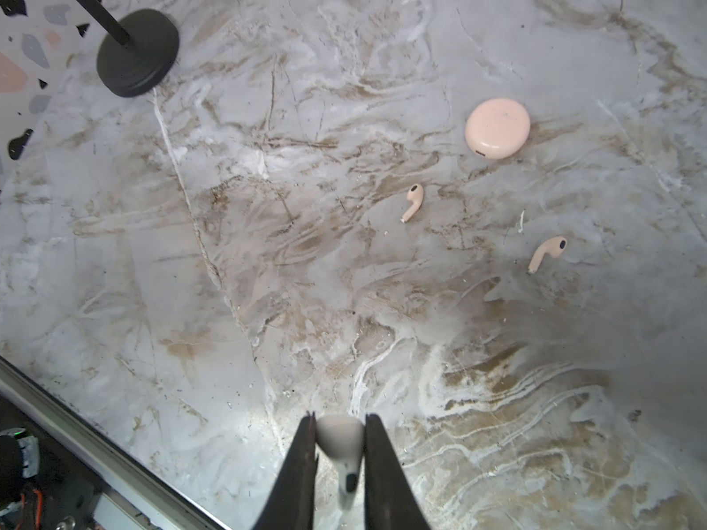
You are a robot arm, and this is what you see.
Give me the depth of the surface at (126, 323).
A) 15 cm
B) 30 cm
B) 30 cm
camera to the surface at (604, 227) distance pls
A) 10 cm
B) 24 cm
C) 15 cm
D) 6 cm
B) 24 cm
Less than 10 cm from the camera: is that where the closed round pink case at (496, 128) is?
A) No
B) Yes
A) No
